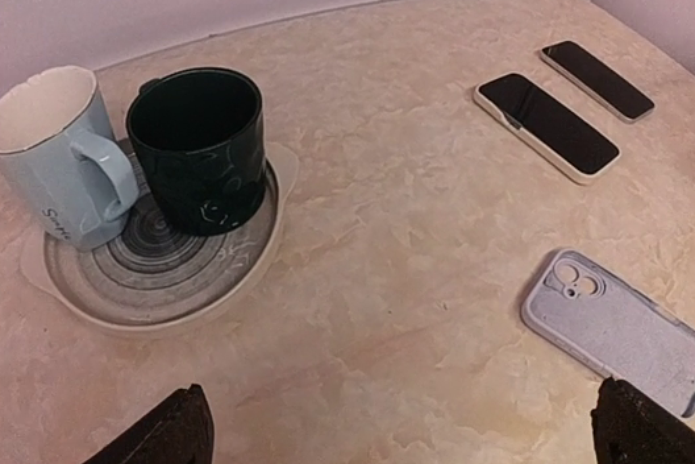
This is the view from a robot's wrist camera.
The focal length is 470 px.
If I wanted my jaws lined up with the dark mug located at (196, 132), how far would I slide sideways?
Left: 14.6 cm.
How far do I need to slide sideways to line up with the light blue mug located at (67, 185)?
Left: 19.3 cm.
how far forward must the claw go to be level with the dark mug located at (196, 132)
Approx. 24.4 cm.
Compute the depth of the light blue mug located at (67, 185) in camera coordinates.
Approx. 22.7 cm.
